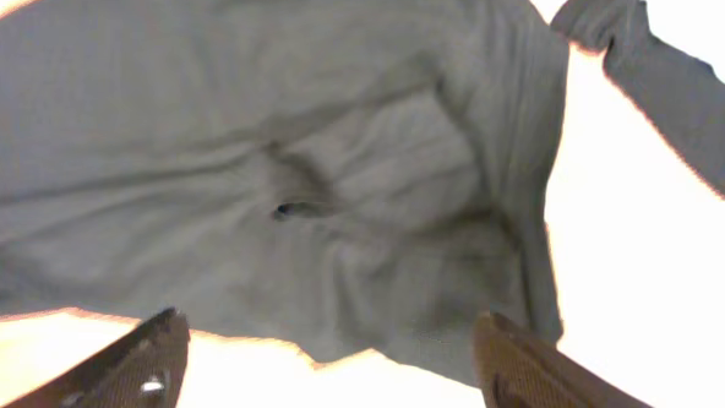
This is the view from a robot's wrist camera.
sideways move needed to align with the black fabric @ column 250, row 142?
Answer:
6 centimeters left to line up with the black fabric @ column 250, row 142.
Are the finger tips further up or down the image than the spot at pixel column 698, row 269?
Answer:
The finger tips are further down in the image.
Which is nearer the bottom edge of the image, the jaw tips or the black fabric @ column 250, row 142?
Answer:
The jaw tips are closer to the bottom edge than the black fabric @ column 250, row 142.
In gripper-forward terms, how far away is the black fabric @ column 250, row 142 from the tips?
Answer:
Roughly 21 centimeters ahead of the tips.
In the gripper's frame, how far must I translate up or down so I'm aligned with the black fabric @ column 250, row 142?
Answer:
The up/down move of the end effector in its own frame that lines it up with the black fabric @ column 250, row 142 is 2 centimeters down.
